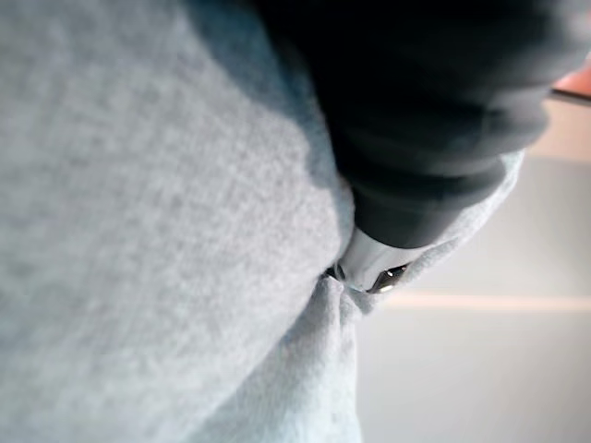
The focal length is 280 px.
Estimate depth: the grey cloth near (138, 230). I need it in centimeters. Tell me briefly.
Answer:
About 5.0 cm.
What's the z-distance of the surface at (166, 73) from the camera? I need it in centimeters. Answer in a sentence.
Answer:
I'd say 4.7 cm.
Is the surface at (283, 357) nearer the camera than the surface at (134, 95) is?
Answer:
no
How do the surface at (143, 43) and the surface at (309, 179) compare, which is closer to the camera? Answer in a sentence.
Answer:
Pretty sure it's the surface at (143, 43).
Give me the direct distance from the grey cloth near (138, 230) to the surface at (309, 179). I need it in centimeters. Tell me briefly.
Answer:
Roughly 3.6 cm in a straight line.
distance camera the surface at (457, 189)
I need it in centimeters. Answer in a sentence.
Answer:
It's 6.2 cm away.
